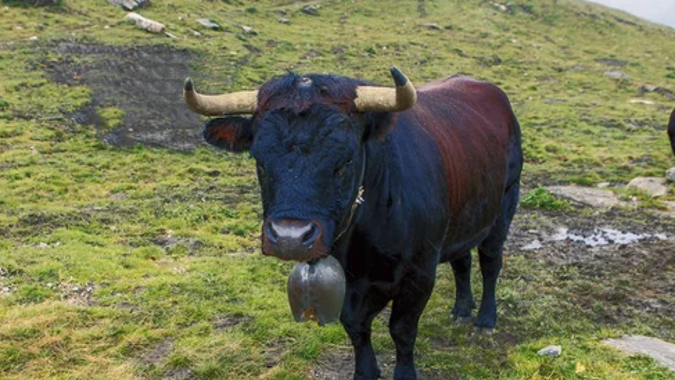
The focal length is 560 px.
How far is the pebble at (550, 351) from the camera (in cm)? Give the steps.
Opposite edges: (537, 351), (561, 351)
True size ≈ 21.9 cm
Size in the image = 561 - 537 = 24 px
Depth = focal length × true size / size in the image = 560 × 21.9 / 24 = 511.0 cm
